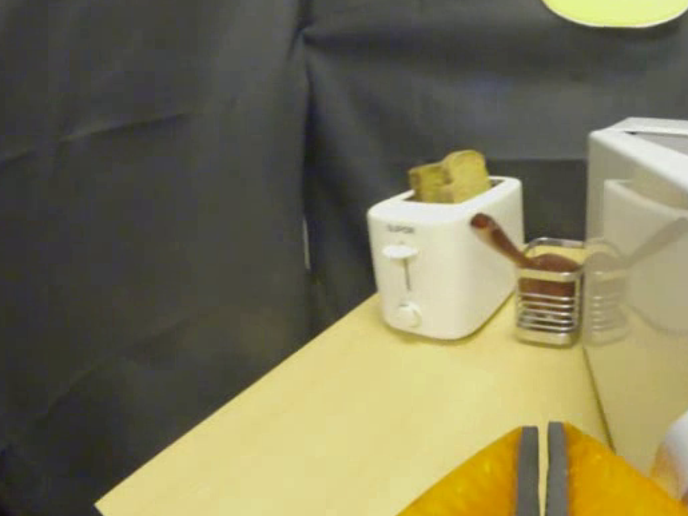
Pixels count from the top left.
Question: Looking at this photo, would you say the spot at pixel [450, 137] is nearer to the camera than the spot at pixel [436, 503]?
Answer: no

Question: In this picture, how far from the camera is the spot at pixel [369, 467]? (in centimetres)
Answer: About 32.7 centimeters from the camera.

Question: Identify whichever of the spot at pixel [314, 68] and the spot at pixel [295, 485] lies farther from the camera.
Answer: The spot at pixel [314, 68] is deeper.

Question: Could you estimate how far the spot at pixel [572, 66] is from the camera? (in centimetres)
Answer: 62.5 centimeters.

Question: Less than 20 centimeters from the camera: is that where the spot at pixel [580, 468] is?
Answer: yes

